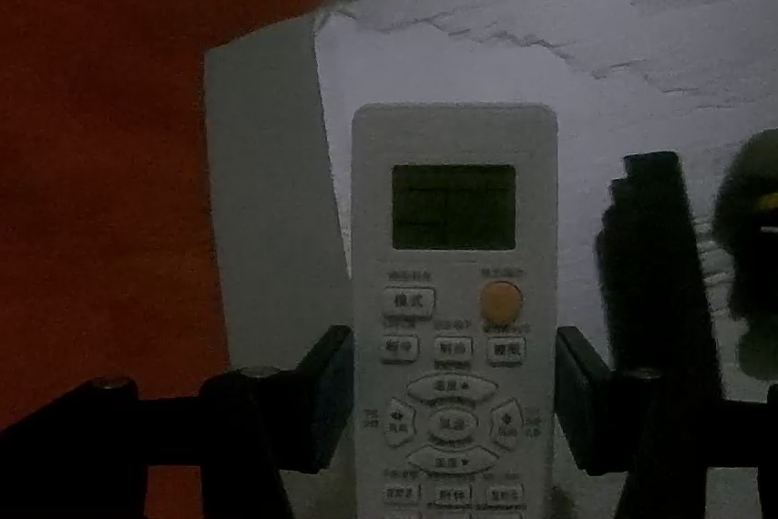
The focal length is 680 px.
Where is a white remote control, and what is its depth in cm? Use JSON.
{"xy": [455, 317], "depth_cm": 13.2}
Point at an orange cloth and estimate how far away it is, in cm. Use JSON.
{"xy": [54, 7], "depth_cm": 25.5}
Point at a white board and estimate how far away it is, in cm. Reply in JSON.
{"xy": [555, 62], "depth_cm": 23.3}
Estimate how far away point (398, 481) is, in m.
0.130
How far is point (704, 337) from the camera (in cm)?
20.2
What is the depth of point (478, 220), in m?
0.132
